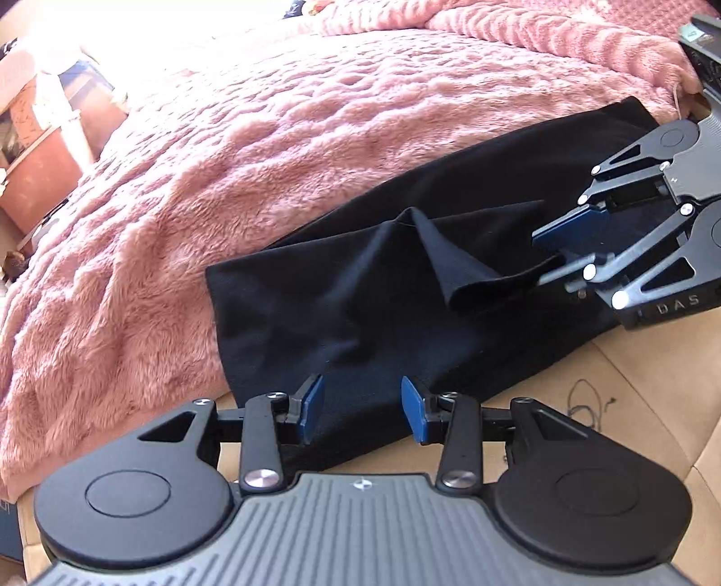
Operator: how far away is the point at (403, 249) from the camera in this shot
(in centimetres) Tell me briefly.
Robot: Roughly 22.3cm.
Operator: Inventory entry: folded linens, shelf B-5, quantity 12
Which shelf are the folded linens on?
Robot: The folded linens are on shelf B-5.
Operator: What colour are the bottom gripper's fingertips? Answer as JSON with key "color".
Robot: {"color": "blue"}
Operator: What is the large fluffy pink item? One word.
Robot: Blanket
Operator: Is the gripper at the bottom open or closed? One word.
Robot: Open
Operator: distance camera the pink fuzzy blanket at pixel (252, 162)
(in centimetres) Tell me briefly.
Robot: Close to 32.0cm.
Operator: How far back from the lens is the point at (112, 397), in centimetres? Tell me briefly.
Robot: Approximately 21.9cm.
